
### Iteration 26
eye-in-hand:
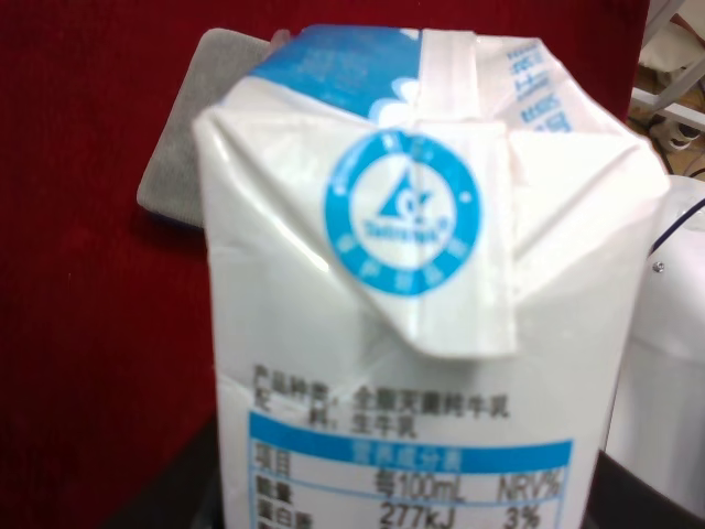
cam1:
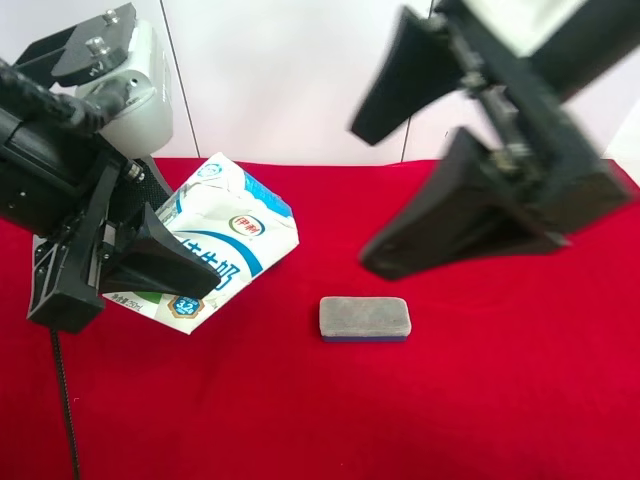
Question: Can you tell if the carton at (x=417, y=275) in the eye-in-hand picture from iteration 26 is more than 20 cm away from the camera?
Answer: No


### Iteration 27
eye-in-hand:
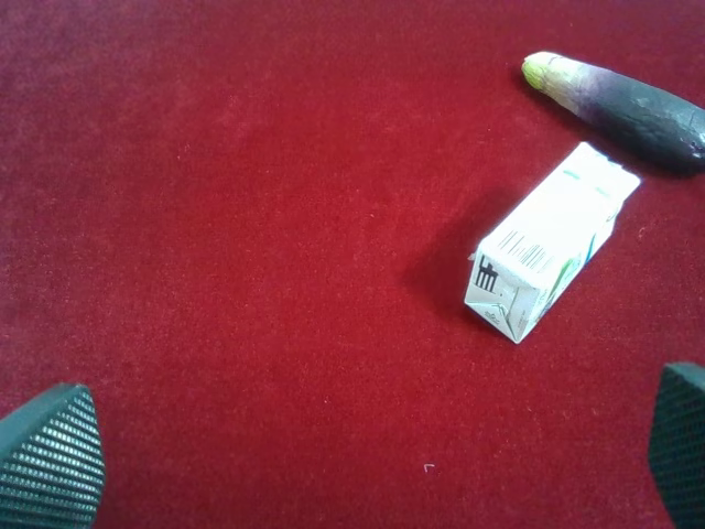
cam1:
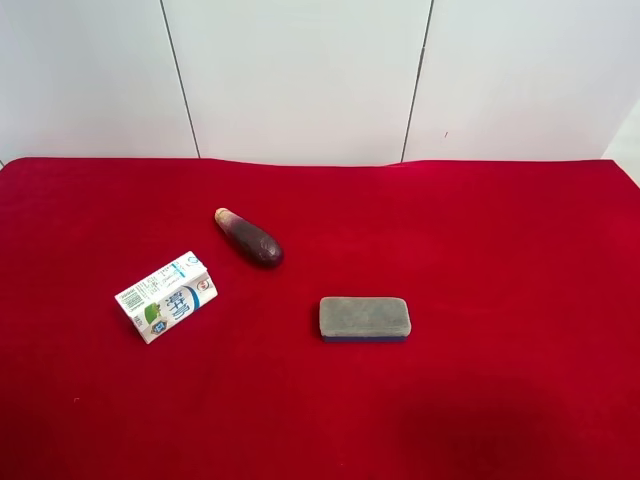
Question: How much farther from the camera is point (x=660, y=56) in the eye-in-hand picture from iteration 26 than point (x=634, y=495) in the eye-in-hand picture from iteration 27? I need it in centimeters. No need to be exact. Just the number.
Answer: 113

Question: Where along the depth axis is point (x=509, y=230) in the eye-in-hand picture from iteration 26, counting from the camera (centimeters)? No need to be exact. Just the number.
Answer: 6

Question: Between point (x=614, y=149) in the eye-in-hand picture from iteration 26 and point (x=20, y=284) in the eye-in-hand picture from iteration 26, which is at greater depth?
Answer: point (x=20, y=284) in the eye-in-hand picture from iteration 26

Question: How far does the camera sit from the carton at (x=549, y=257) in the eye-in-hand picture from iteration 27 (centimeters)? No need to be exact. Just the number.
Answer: 36

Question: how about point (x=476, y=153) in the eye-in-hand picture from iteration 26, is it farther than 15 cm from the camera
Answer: No

